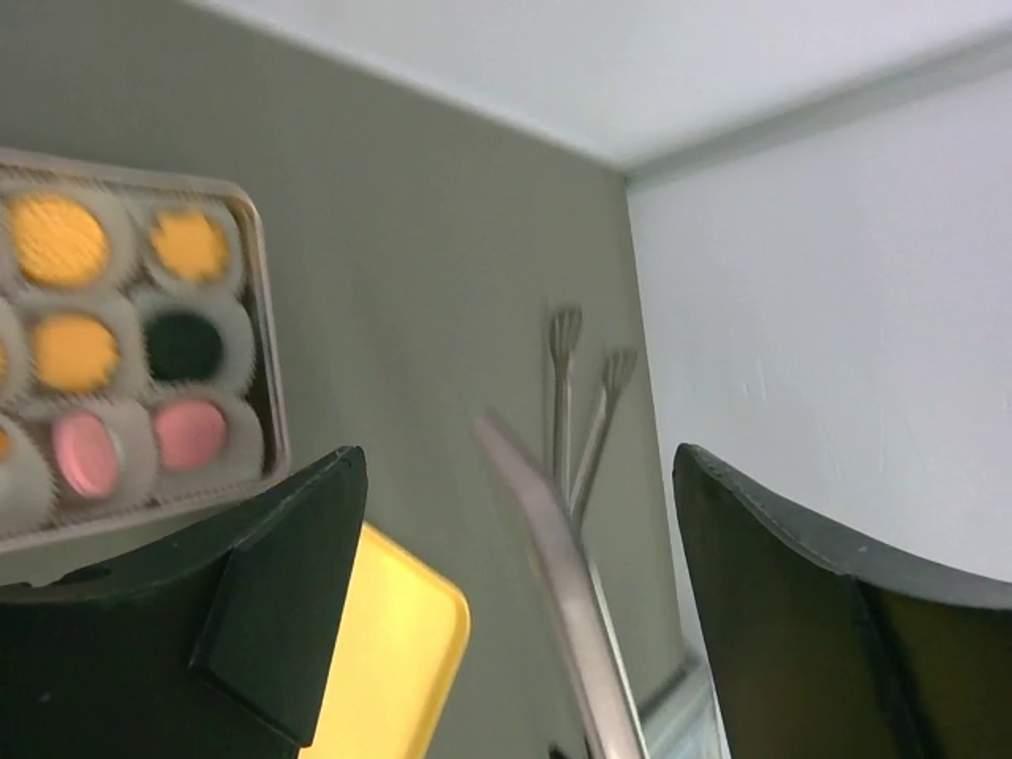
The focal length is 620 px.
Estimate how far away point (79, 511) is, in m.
0.316
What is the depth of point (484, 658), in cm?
56.6
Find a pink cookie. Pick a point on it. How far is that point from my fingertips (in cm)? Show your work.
Where the fingertips would meet: at (517, 460), depth ≈ 14.9 cm
Pink cookie: at (192, 427), depth ≈ 36.6 cm
Forward = object depth − fingertip depth = 36.6 − 14.9 = 21.7 cm
Right of the fingertips ≈ -19.3 cm
Down from the fingertips ≈ 0.9 cm
Total distance = √(forward² + right² + down²) = √(21.7² + (-19.3)² + 0.9²) = 29.1 cm
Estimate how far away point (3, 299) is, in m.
0.300
